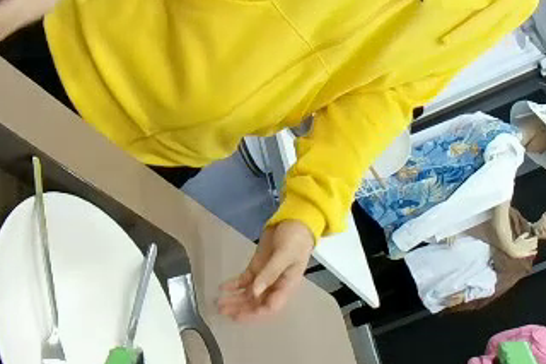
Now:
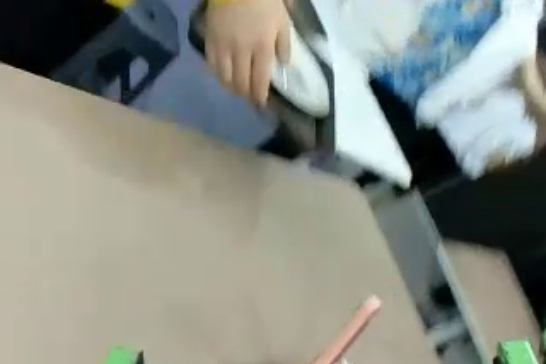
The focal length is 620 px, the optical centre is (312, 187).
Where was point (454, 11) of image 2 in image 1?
[440, 151]
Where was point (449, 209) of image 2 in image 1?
[399, 347]
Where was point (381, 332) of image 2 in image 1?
out of view
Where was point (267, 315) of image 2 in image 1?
out of view
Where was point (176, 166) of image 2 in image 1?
[196, 244]
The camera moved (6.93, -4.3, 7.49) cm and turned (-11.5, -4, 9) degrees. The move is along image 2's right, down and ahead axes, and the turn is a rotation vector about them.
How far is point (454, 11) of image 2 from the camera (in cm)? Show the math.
Same point in image 1: (440, 151)
Lens distortion: too large to triangulate
Depth by eye ≈ 203.0 cm
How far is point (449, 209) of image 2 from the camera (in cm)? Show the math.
Same point in image 1: (399, 347)
Lens distortion: small
With the camera's turn undone = (399, 347) rotated by (11.5, 4, -9) degrees = (455, 202)
Parallax in y = 202 - 209 = -7 px, too small to triangulate
Depth by eye ≈ 385.8 cm
